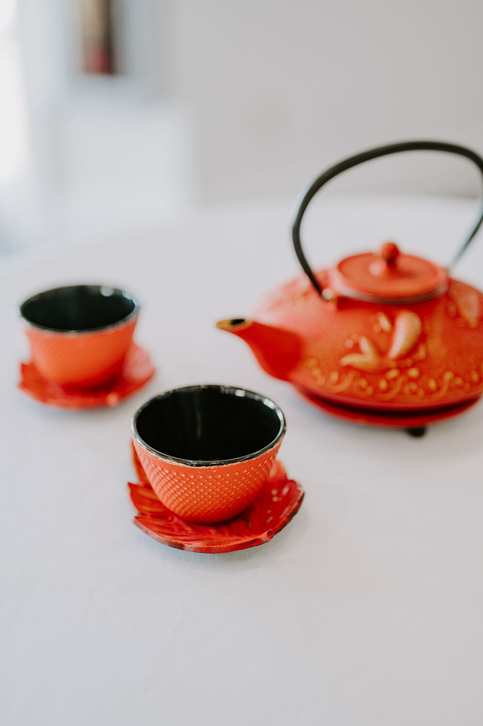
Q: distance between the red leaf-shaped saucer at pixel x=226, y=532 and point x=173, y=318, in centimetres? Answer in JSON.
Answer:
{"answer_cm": 28.5}
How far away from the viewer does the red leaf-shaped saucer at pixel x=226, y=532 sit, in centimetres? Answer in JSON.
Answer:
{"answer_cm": 50.0}
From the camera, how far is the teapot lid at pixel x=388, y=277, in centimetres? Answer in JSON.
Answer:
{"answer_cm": 59.5}
